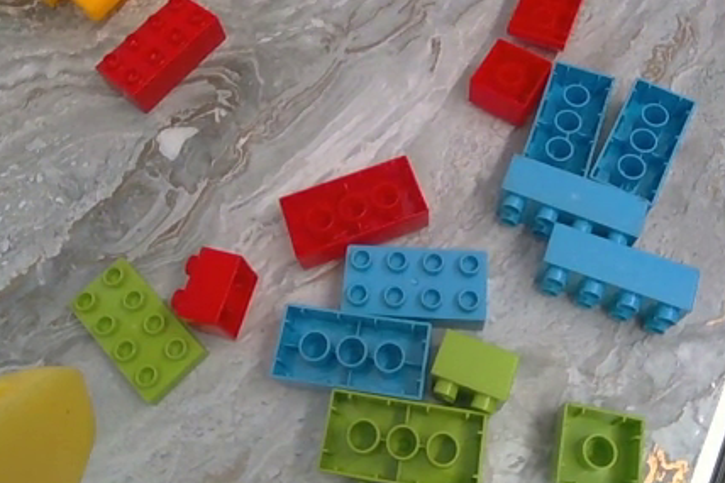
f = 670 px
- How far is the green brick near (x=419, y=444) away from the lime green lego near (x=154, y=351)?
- 12.4 cm.
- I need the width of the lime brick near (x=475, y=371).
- 3.1 cm.
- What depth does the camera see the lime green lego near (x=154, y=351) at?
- 29.3 cm.
